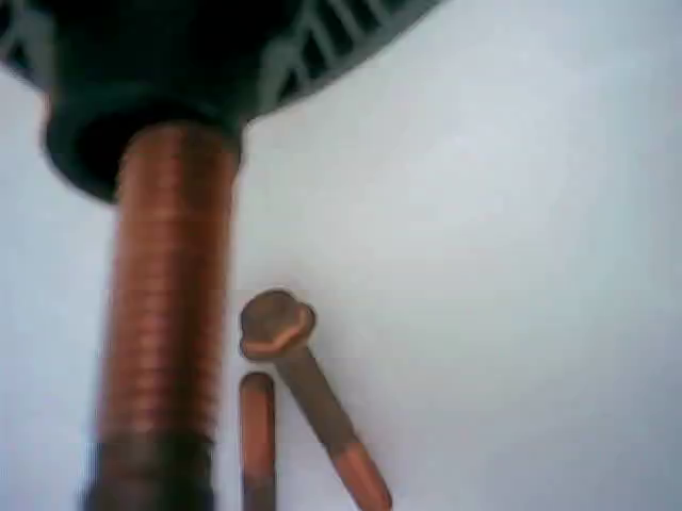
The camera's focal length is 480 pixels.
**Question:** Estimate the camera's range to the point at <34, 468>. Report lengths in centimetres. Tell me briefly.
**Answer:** 19.8 centimeters or so.

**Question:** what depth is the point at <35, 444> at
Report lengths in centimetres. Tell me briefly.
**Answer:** Looks like 20.3 centimeters.

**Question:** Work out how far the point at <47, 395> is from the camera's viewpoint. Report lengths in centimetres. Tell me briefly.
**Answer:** Estimated at 21.4 centimeters.

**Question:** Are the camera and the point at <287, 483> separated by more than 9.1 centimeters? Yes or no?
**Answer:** Yes.

